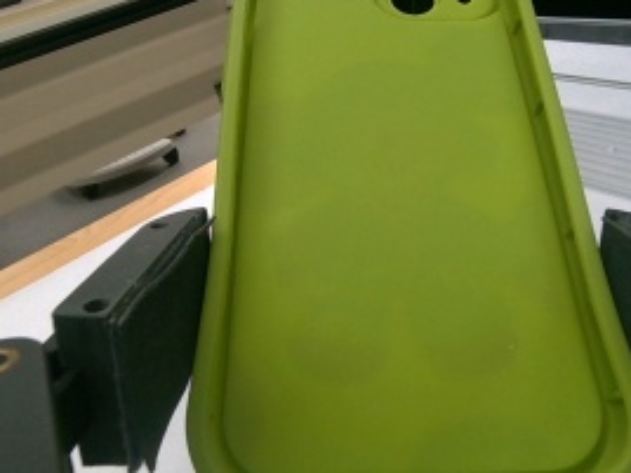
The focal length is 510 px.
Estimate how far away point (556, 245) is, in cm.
9.7
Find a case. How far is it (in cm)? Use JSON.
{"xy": [415, 220], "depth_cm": 9.9}
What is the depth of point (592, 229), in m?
0.092
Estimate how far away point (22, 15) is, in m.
1.139
